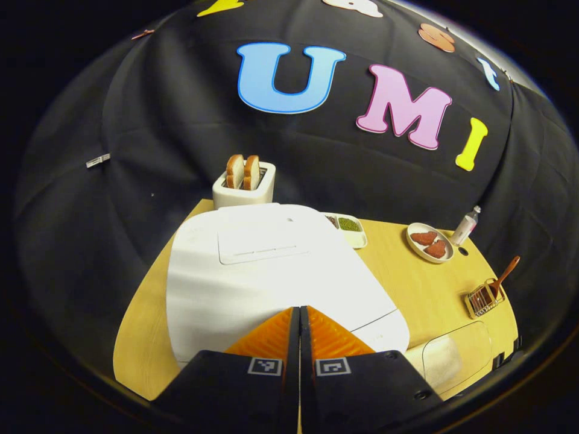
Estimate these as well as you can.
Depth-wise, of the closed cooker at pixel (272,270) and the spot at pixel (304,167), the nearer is the closed cooker at pixel (272,270).
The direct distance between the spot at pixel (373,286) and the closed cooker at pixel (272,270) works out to 11.2 cm.
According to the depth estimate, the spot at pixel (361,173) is 59.6 cm from the camera.
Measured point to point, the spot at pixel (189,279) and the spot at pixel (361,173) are 59.6 cm apart.
